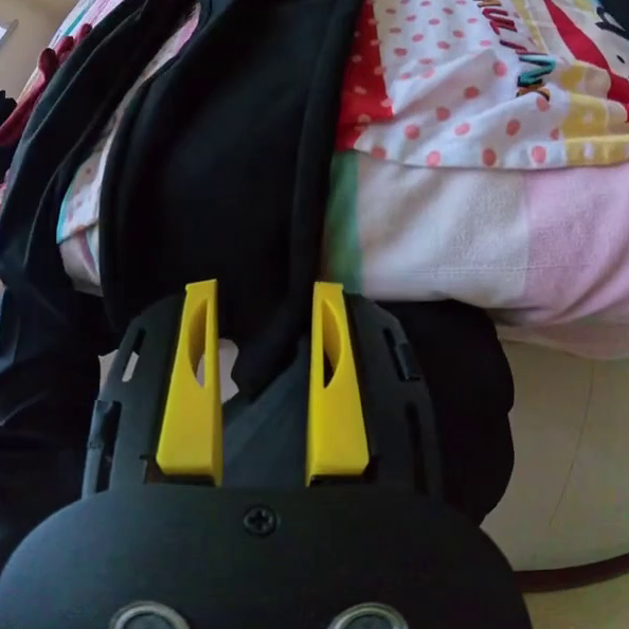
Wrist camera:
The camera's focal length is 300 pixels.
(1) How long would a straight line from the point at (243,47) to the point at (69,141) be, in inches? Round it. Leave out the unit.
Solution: 8
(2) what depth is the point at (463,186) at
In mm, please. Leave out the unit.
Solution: 117
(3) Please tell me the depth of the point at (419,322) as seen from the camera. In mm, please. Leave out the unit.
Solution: 148
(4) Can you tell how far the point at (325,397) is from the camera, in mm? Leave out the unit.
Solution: 76
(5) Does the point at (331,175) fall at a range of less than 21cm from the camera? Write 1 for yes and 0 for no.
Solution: 1
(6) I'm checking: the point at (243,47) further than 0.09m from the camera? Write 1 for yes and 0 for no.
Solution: 1
